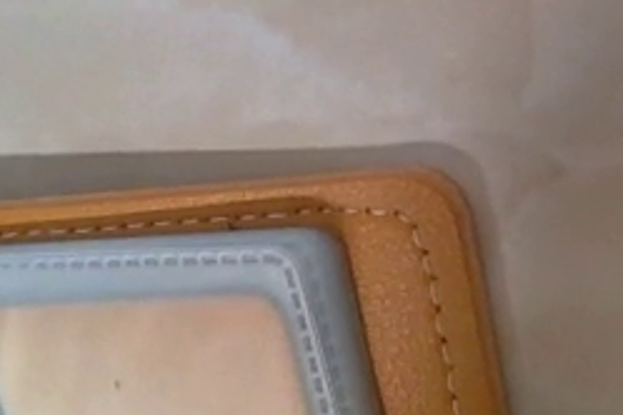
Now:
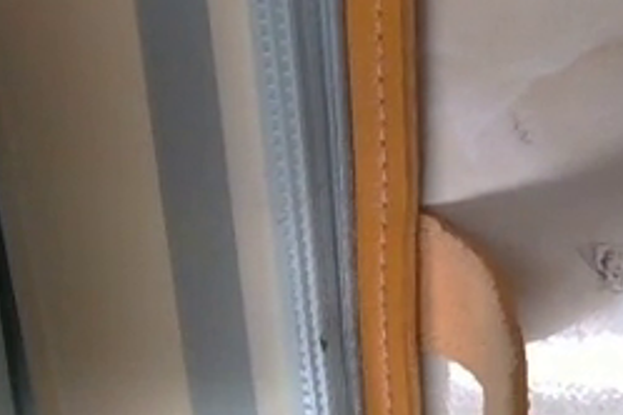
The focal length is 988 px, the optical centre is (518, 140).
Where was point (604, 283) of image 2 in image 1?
out of view
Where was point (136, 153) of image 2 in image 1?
out of view
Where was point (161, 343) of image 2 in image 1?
out of view
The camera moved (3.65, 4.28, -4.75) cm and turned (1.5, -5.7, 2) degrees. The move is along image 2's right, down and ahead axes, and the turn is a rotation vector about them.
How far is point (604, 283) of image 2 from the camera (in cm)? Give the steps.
Match in image 1: out of view, so can't triangulate
Estimated depth ≈ 13.2 cm
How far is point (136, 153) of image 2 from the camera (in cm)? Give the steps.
Match in image 1: out of view, so can't triangulate
Estimated depth ≈ 12.9 cm
